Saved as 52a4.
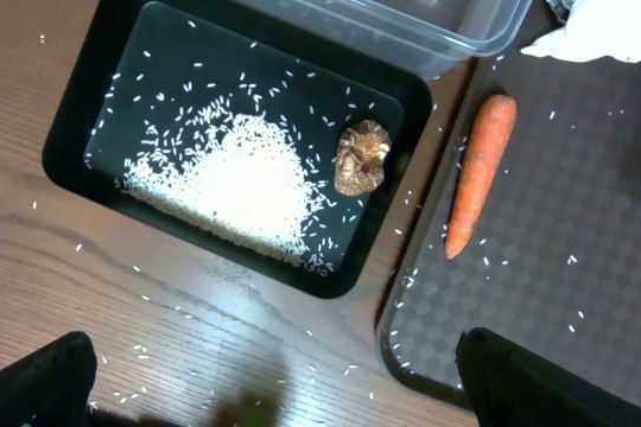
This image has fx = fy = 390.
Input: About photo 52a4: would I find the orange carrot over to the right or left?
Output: right
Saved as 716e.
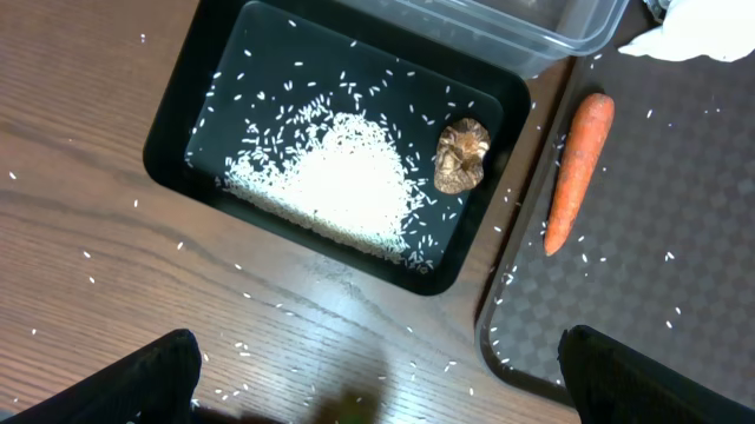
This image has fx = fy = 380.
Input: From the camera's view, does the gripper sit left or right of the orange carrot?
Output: left
